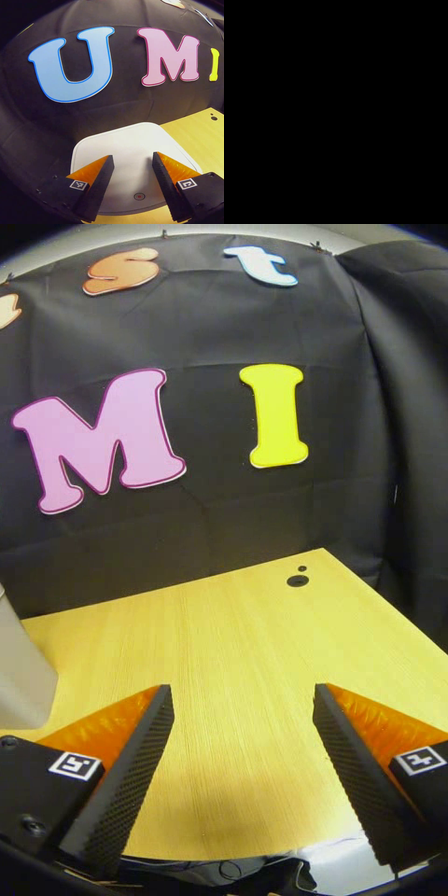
the bin lid @ <124, 140> distance to camera:
20.2 cm.
estimated depth of point <162, 89>:
42.9 cm.
nearest to cam (point <72, 133>|point <165, 186>):
Point <165, 186>.
point <198, 142> vs point <56, 60> nearer camera:
Point <56, 60>.
point <152, 40> z-depth:
28.4 cm.
